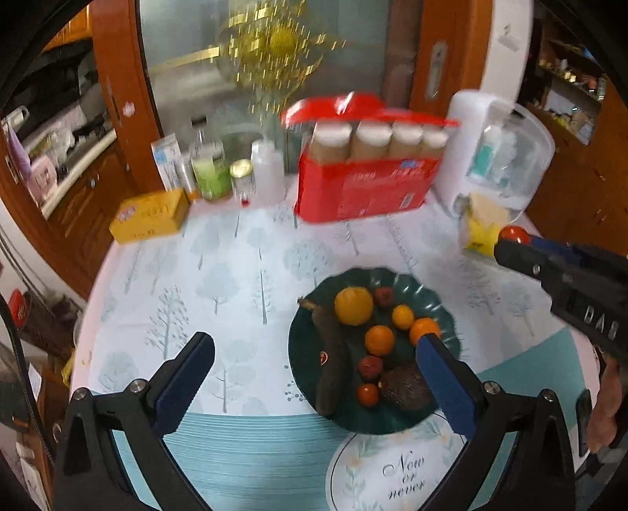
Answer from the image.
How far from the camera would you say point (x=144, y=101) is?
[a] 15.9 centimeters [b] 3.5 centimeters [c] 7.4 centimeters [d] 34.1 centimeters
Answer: d
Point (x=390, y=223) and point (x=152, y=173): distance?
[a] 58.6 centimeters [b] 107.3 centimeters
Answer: a
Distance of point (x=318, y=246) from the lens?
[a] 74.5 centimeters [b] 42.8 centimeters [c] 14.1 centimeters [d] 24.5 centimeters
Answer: b
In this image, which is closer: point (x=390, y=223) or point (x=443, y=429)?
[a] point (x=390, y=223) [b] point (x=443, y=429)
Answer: b
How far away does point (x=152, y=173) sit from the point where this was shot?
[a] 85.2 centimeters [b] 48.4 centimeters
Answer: b
